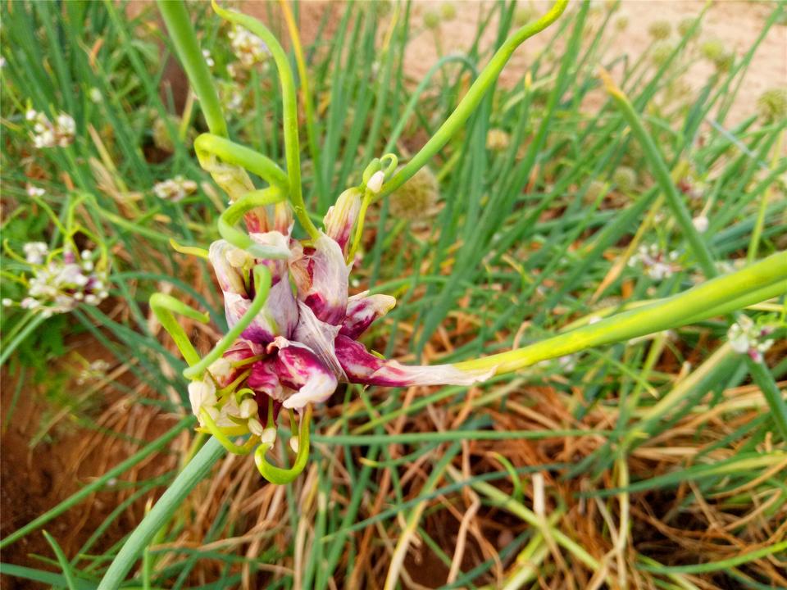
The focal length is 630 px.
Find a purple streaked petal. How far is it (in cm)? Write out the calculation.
Pixel: (398, 371)
Edges: (338, 360), (489, 376)
Apparent size = sqrt((489 - 338)^2 + (376 - 360)^2) = 152 px
Actual size ≈ 3.6 cm
Distance from the camera = focal length * actual size / apparent size = 630 * 3.6 / 152 = 14.9 cm
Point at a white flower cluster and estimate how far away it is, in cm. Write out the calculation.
Pixel: (227, 408)
Edges: (190, 383), (275, 435)
Apparent size = sqrt((275 - 190)^2 + (435 - 383)^2) = 100 px
Actual size ≈ 2.2 cm
Distance from the camera = focal length * actual size / apparent size = 630 * 2.2 / 100 = 13.9 cm
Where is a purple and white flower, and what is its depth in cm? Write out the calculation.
Pixel: (303, 321)
Edges: (259, 208), (330, 395)
Apparent size = sqrt((330 - 259)^2 + (395 - 208)^2) = 200 px
Actual size ≈ 4.6 cm
Distance from the camera = focal length * actual size / apparent size = 630 * 4.6 / 200 = 14.5 cm
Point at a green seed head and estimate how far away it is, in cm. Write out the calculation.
Pixel: (415, 196)
Edges: (394, 216), (434, 177)
Apparent size = sqrt((434 - 394)^2 + (216 - 177)^2) = 56 px
Actual size ≈ 3.6 cm
Distance from the camera = focal length * actual size / apparent size = 630 * 3.6 / 56 = 40.5 cm
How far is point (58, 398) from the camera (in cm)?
46.2
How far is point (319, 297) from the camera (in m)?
0.15
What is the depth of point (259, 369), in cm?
14.6
